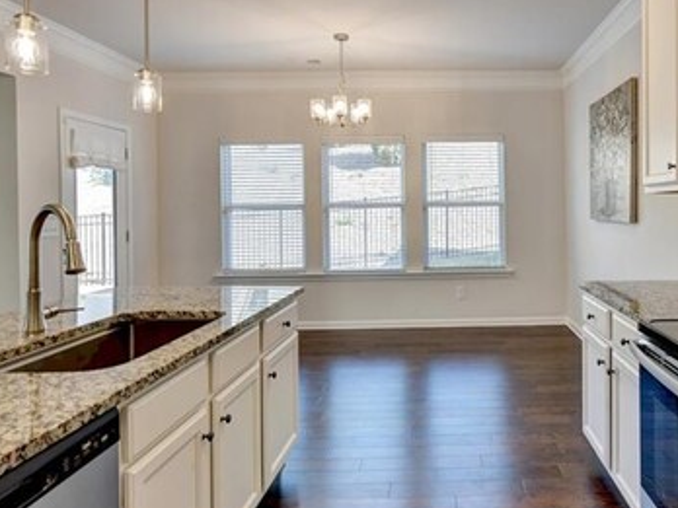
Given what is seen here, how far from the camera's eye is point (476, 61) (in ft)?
16.6

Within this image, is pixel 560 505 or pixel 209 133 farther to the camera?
pixel 209 133

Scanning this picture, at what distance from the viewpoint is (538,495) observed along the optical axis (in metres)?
2.51

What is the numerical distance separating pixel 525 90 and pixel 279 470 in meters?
4.40

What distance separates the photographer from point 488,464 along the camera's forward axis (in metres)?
2.84

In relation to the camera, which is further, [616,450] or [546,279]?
[546,279]

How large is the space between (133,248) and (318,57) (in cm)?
252

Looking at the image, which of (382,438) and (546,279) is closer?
(382,438)

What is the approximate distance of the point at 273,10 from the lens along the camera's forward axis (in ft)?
12.7

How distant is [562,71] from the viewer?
17.2 ft

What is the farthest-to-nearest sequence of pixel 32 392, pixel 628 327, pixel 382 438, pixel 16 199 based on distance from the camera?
1. pixel 16 199
2. pixel 382 438
3. pixel 628 327
4. pixel 32 392

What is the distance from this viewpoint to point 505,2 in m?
3.50

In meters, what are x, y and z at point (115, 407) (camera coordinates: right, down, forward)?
(-0.50, 0.35, 1.45)

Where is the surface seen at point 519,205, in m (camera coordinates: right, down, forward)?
(1.88, -0.50, 5.60)

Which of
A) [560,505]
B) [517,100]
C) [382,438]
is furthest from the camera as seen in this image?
[517,100]

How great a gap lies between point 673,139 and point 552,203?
11.5 ft

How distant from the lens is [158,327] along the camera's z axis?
8.14ft

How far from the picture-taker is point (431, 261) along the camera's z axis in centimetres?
577

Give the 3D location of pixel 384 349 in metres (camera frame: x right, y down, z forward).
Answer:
(0.44, 0.84, 5.12)

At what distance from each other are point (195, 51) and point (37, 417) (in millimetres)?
4403

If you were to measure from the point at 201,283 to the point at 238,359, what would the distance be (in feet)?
13.3

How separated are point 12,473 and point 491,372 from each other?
3592 mm

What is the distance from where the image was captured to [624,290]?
2.36 metres
